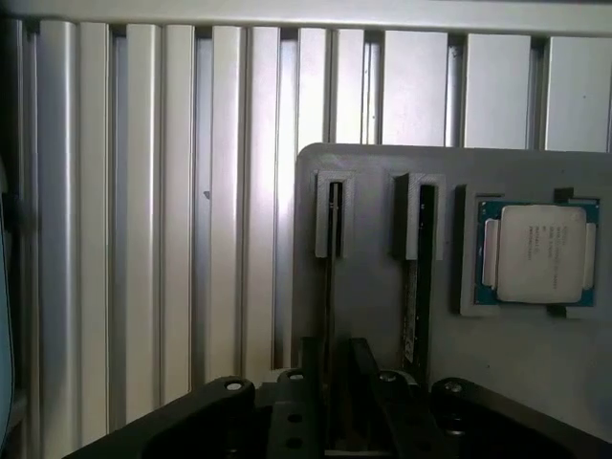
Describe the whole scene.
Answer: A grey fixture rests on a silver, grooved metal surface. It has two narrow upright slots with thin boards in them and a square computer processor in a recess on the right. Black gripper fingers reach in from the bottom edge.
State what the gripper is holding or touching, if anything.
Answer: The black fingers are around a thin upright board in the left slot, but it isn't clear whether they are gripping it.
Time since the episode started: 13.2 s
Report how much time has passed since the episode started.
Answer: 13.2 seconds
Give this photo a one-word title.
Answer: Hardware
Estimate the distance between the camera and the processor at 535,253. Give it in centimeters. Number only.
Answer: 16.0
